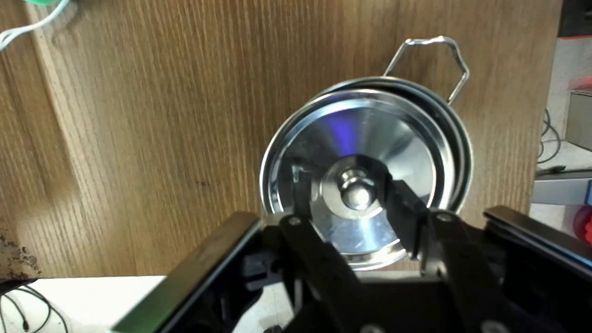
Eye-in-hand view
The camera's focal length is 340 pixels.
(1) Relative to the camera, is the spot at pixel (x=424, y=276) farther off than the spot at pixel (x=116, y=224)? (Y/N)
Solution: N.
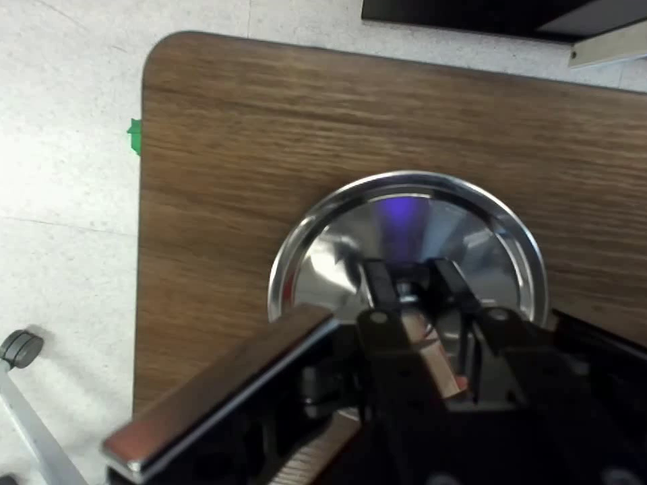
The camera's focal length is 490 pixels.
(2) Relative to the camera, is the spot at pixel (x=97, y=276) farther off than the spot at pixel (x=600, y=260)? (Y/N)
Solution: Y.
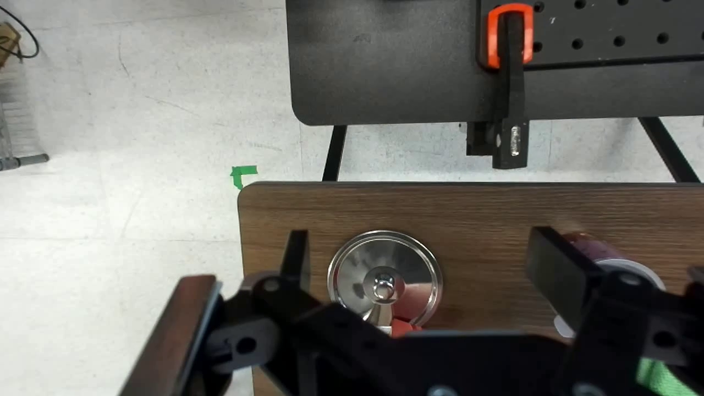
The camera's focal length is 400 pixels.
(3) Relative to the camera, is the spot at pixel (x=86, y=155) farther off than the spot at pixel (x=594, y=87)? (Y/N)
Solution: Y.
